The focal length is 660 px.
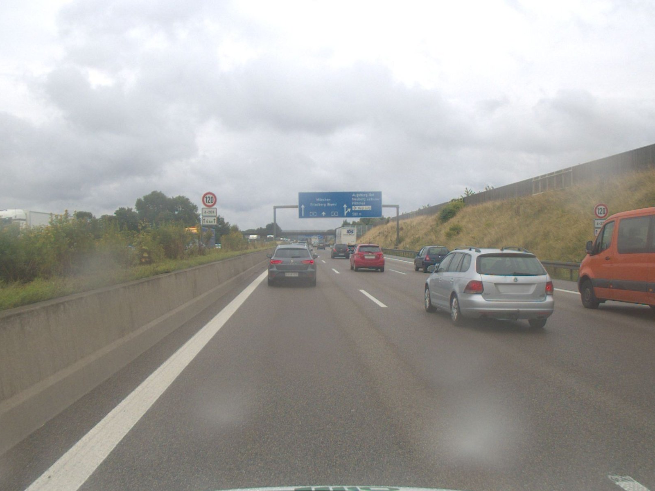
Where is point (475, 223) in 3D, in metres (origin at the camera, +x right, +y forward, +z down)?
(17.45, 78.42, -2.49)

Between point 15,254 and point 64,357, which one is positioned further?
point 15,254

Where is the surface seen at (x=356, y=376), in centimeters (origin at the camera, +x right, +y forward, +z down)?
(34, 775, 146)

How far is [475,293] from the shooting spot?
1147 cm

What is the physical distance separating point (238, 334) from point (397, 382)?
430cm

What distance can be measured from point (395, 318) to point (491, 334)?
8.75 feet

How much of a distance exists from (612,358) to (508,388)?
285 centimetres

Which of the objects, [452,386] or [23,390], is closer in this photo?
[23,390]

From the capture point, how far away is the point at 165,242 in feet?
70.8

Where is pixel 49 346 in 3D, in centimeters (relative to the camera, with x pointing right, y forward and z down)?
(-245, 578, 85)

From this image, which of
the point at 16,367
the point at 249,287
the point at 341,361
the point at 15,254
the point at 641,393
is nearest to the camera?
the point at 16,367

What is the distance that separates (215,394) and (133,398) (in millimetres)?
795

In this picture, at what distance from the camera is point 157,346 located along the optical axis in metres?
9.52

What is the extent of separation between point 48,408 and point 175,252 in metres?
16.9

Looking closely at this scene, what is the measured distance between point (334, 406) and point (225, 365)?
239cm

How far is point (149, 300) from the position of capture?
32.1 feet

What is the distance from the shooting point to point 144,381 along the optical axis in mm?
7234

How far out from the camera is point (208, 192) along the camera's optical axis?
3349cm

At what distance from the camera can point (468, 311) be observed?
474 inches

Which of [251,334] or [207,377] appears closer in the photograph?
[207,377]

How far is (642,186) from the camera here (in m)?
44.7

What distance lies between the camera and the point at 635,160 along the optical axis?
166ft

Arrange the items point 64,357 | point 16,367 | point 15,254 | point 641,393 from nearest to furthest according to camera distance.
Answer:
point 16,367
point 64,357
point 641,393
point 15,254
